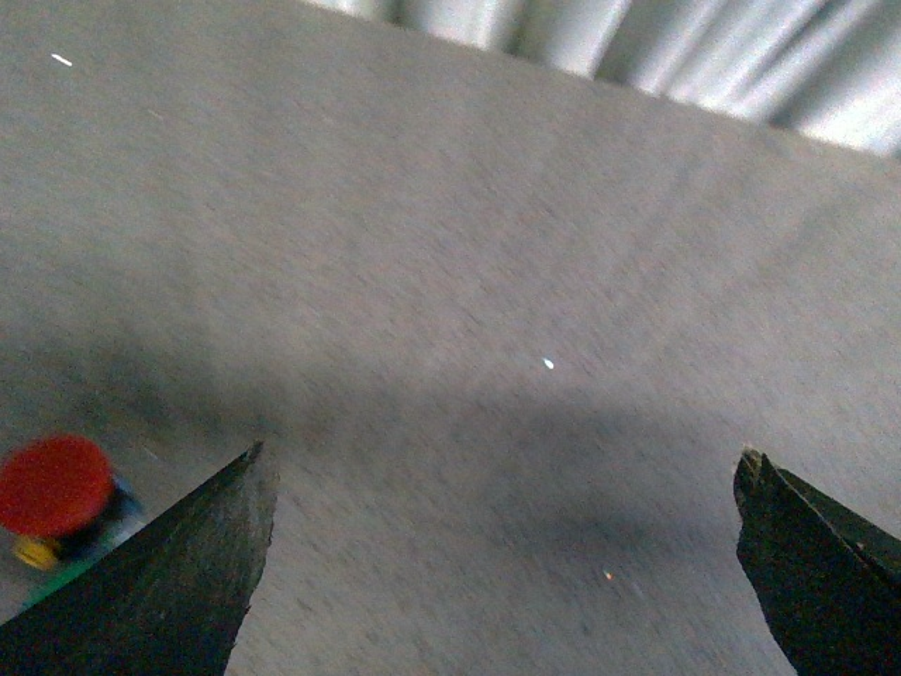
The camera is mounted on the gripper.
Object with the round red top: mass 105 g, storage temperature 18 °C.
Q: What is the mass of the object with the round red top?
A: Its mass is 105 g.
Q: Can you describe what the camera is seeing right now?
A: The view looks down at a mostly bare, grey-brown surface with a few tiny pale specks on it, and pale, folded-looking material along the top right edge. Two dark gripper fingers reach in from the lower corners. Beside the left finger is a blurry object with a round red top and some yellow, blue and green parts.
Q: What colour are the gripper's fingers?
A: Black
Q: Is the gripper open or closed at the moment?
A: Open
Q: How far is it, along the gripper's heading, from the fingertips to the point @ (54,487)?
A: About 5.6 cm.
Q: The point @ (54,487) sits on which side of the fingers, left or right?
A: Left.
